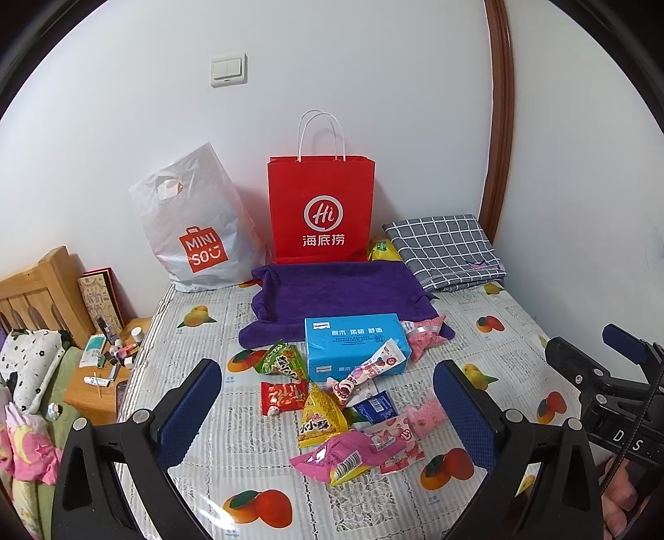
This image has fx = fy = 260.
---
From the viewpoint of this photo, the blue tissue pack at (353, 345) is 14.3in away.
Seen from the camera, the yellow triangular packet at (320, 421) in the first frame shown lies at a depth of 11.2in.
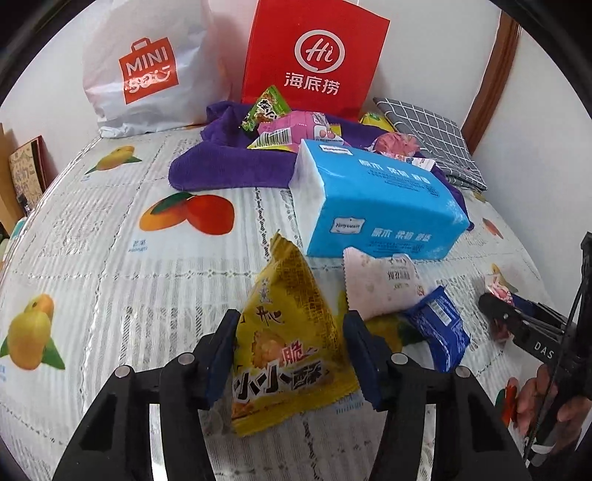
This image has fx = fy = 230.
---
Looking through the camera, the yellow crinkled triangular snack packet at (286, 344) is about 3.6in away.
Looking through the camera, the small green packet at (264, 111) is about 9.9in away.
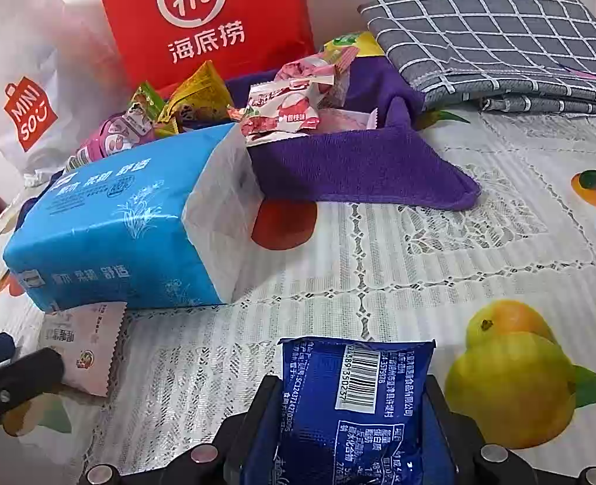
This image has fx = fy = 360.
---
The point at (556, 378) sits 4.0in from the camera.
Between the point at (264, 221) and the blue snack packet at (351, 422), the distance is 5.5in.
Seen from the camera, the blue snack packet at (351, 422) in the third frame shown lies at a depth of 3.7in.
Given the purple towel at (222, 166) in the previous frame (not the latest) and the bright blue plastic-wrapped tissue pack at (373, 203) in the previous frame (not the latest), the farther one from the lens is the purple towel.
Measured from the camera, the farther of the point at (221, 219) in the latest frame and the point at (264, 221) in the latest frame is the point at (264, 221) in the latest frame.
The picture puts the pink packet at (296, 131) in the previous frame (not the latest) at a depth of 7.6in.
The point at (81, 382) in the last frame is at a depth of 5.7in.
